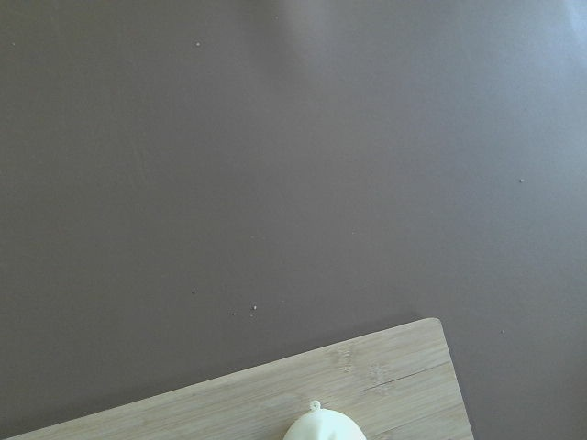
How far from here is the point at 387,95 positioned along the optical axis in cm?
38.4

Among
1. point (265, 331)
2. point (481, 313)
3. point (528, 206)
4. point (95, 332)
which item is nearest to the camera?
point (95, 332)

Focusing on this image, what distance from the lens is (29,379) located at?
263 mm

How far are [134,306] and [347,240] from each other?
16.6cm

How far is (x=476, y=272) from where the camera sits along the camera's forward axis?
370mm

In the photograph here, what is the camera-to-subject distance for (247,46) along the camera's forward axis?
13.99 inches

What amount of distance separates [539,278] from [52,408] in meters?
0.40

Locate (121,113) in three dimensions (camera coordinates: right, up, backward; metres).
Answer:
(-0.127, 0.080, -0.315)

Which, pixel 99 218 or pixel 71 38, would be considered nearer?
pixel 99 218

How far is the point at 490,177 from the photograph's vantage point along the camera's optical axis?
39.6cm

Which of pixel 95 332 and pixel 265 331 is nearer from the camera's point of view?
pixel 95 332

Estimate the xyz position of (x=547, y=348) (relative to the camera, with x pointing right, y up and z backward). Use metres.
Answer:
(0.222, -0.112, -0.372)

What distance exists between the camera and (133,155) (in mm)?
311

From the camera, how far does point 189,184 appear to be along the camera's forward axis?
317 mm

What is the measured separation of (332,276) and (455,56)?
0.837ft

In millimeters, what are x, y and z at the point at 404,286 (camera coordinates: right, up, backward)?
(91, -53, -348)

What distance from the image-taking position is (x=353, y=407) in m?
0.30

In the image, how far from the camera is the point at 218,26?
1.155 ft

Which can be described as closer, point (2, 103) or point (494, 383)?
point (2, 103)

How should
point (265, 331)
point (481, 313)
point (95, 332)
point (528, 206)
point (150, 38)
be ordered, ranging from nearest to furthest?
1. point (95, 332)
2. point (265, 331)
3. point (150, 38)
4. point (481, 313)
5. point (528, 206)

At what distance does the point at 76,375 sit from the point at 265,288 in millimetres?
135

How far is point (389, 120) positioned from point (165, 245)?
21.9 cm

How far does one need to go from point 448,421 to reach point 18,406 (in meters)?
0.29
